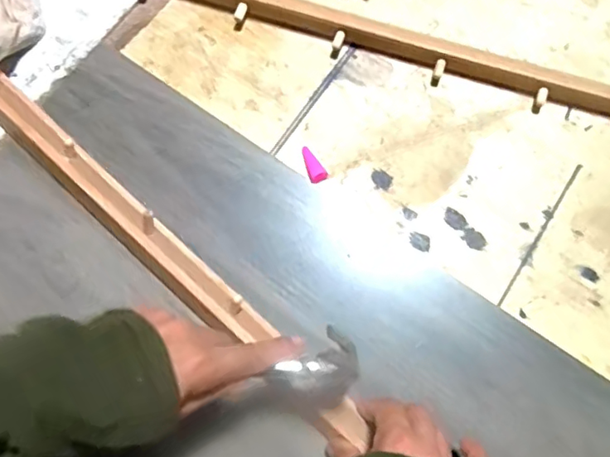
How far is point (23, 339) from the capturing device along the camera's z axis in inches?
13.03

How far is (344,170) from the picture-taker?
50.3cm

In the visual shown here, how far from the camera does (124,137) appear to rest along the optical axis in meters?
0.508

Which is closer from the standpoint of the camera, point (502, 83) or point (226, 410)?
point (226, 410)

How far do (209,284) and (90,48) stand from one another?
0.258 m

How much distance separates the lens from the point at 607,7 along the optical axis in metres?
0.527

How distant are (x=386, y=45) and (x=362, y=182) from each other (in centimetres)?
13.1

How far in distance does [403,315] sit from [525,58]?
0.269 metres

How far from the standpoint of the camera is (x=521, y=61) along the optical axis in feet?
1.644

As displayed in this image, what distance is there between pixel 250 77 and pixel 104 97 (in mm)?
136

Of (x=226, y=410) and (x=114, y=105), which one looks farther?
(x=114, y=105)

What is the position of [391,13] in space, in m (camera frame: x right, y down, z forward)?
(0.085, -0.210, 0.542)

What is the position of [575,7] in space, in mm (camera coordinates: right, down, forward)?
(262, -214, 527)

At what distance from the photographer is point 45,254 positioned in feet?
1.637

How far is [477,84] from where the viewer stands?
51.3 cm

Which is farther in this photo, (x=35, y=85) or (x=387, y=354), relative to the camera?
(x=35, y=85)

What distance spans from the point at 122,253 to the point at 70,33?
220mm

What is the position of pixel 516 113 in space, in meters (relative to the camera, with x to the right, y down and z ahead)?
(0.194, -0.105, 0.505)

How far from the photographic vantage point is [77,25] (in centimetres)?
54.0

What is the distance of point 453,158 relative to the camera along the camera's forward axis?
1.636 feet

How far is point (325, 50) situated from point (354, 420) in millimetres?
329
